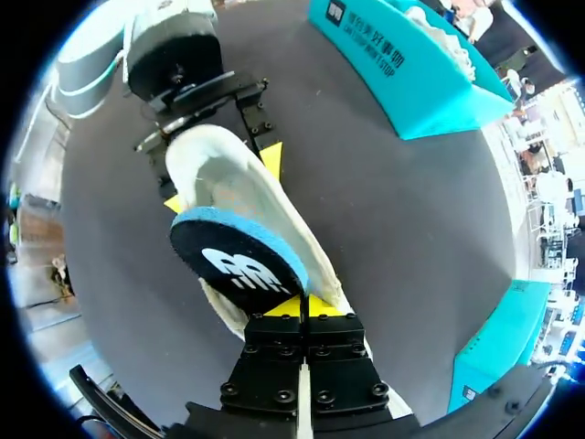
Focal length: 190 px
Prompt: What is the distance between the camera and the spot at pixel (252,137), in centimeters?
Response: I'd say 14.6 centimeters.

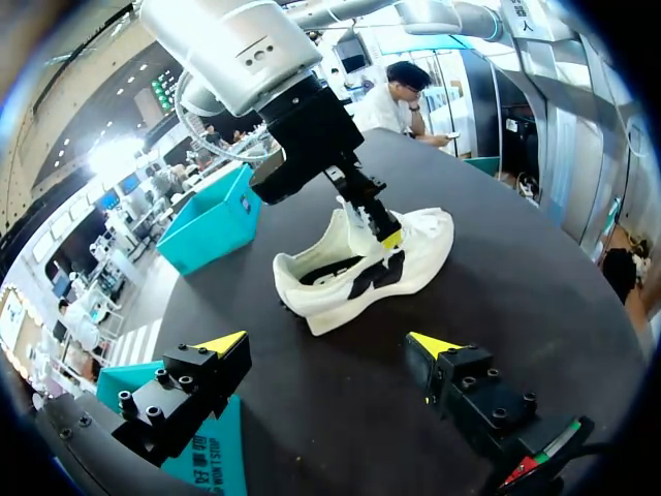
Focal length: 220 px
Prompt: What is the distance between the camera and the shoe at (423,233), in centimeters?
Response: I'd say 27.4 centimeters.

